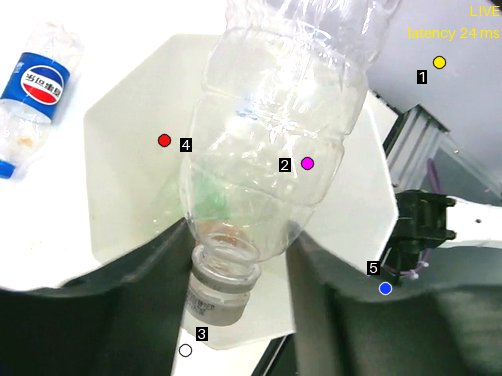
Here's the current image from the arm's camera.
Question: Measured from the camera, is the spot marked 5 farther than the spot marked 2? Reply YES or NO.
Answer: NO

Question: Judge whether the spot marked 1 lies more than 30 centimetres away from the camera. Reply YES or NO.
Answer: YES

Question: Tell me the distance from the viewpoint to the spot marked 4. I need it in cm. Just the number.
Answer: 29

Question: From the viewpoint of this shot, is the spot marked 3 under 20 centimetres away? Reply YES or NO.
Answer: NO

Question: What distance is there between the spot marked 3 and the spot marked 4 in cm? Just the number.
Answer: 30

